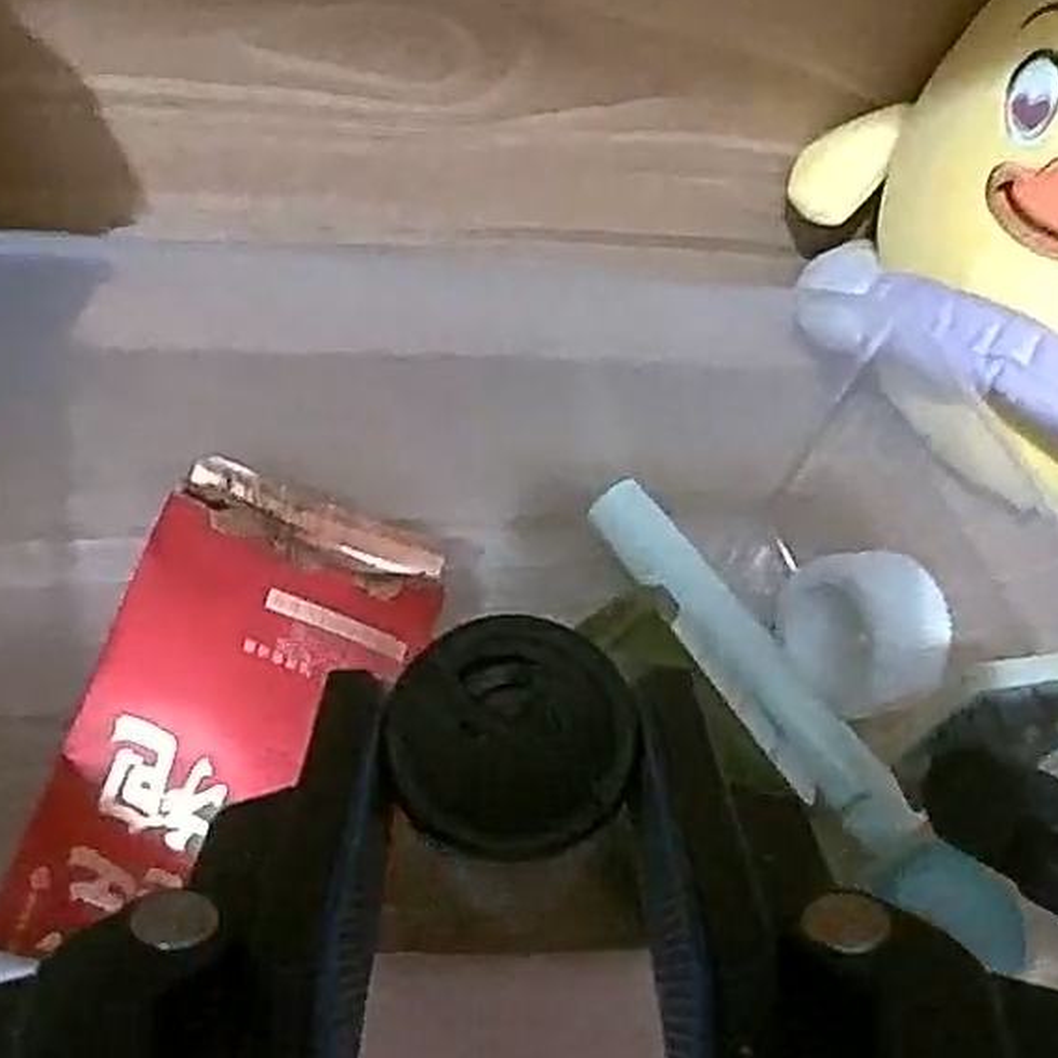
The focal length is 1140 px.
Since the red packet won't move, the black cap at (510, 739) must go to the left in the image to meet it.
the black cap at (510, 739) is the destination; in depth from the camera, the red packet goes closer
